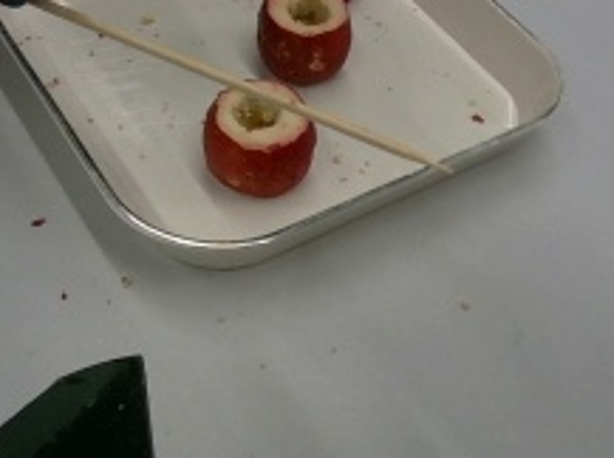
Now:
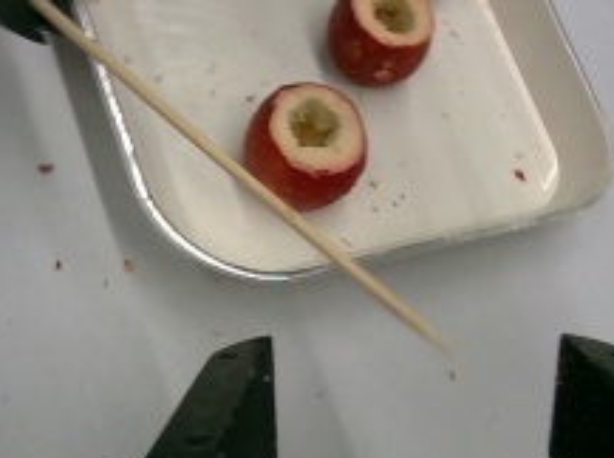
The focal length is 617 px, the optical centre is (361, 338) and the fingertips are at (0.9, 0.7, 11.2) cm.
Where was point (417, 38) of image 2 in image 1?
[335, 23]
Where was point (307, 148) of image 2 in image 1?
[255, 131]
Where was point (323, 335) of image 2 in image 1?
[326, 297]
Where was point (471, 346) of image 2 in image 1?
[475, 276]
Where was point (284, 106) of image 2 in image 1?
[226, 103]
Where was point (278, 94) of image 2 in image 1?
[219, 97]
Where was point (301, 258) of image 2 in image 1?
[275, 224]
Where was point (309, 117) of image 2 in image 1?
[254, 111]
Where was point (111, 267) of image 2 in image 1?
[111, 286]
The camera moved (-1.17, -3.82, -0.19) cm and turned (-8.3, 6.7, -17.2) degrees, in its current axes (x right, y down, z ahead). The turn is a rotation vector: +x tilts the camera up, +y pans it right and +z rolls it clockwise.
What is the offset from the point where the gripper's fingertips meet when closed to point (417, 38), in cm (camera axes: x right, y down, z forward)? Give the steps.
Same point in image 1: (335, 23)
Lens distortion: small
With the camera's turn undone = (335, 23) rotated by (8.3, -6.7, 17.2) degrees = (375, -104)
Disparity in y = -104 - 38 = -142 px
Pixels from centre = -104 - 338 = -442 px
Depth = (focal length × move down - pixels from centre × move ahead) / disparity = (617 × (-3.82) - (-442) × (-0.19)) / (-142) = (-2356.94 - 83.98) / (-142) = -2440.92 / (-142) = 17.2 cm
Right of the camera = (x - centre x) × depth / focal length = (417 - 361) × 17.2 / 617 = 1.6 cm
Down from the camera = (y - centre y) × depth / focal length = (38 - 338) × 17.2 / 617 = -8.4 cm
From the fingertips = (right, down, depth) - fingertips = (1.6, -8.4, 17.2) - (0.9, 0.7, 11.2) = (0.7, -9.1, 6.0) cm
Between the fingers? no
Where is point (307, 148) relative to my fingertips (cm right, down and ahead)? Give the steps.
Same point in image 1: (255, 131)
Lens distortion: small
With the camera's turn undone = (255, 131) rotated by (8.3, -6.7, 17.2) degrees = (257, -15)
Disparity in y = -15 - 148 = -163 px
Pixels from centre = -15 - 338 = -353 px
Depth = (focal length × move down - pixels from centre × move ahead) / disparity = (617 × (-3.82) - (-353) × (-0.19)) / (-163) = (-2356.94 - 67.07) / (-163) = -2424.01 / (-163) = 14.9 cm
Right of the camera = (x - centre x) × depth / focal length = (307 - 361) × 14.9 / 617 = -1.3 cm
Down from the camera = (y - centre y) × depth / focal length = (148 - 338) × 14.9 / 617 = -4.6 cm
From the fingertips = (right, down, depth) - fingertips = (-1.3, -4.6, 14.9) - (0.9, 0.7, 11.2) = (-2.2, -5.3, 3.7) cm
Between the fingers? no
